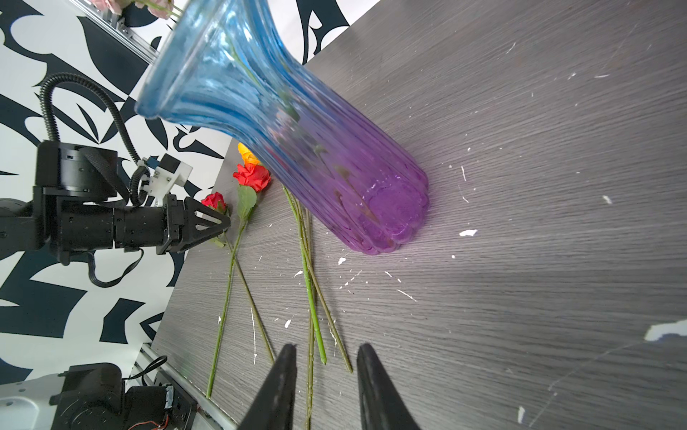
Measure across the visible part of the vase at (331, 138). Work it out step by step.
Physical size ≈ 20.1 cm
Endpoints: (171, 37), (428, 200)
Apparent size = √((428 − 171)² + (200 − 37)²) = 304 px
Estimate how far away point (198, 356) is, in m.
0.429
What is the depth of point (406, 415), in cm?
6.1
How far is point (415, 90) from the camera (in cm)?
31.5
